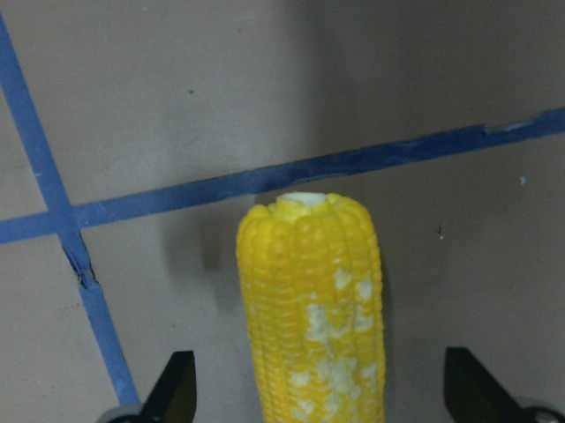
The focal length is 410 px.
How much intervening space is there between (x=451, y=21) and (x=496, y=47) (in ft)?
0.066

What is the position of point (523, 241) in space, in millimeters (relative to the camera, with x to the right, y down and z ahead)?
(103, 12, 177)

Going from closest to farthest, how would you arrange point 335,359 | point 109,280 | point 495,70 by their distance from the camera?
point 335,359
point 495,70
point 109,280

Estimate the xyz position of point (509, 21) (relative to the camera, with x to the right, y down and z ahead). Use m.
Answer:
(0.084, -0.072, 0.153)

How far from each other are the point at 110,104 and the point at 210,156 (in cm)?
4.2

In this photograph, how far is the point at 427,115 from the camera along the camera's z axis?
16.1 centimetres

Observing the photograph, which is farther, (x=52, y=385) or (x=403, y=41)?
(x=52, y=385)

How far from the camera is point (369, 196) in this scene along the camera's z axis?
0.557 feet

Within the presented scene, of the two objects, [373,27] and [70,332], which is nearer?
[373,27]

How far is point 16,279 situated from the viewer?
17.6 cm

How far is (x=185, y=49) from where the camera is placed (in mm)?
153

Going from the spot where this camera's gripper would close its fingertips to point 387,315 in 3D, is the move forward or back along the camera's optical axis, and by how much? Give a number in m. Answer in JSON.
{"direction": "forward", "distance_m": 0.025}

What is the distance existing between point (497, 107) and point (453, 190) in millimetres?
36

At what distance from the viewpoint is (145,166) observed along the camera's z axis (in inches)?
6.48

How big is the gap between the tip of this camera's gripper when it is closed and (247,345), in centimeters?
4.0

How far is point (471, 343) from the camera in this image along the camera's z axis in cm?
19.0

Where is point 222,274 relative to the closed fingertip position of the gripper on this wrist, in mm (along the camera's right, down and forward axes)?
(-39, -31, 17)

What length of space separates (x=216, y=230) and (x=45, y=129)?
0.254 ft

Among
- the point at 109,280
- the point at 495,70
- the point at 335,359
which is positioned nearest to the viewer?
the point at 335,359

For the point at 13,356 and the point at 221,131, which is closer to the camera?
the point at 221,131

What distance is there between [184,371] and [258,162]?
82 millimetres

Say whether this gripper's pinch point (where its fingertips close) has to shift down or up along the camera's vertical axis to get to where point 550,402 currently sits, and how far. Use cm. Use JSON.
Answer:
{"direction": "down", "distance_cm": 3.6}

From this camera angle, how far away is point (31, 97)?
157mm

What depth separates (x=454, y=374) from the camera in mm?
137

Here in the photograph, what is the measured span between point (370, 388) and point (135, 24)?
157 millimetres

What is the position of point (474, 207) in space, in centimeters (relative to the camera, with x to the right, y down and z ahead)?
(8.0, -0.2, 17.2)

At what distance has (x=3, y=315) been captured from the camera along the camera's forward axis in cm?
18.1
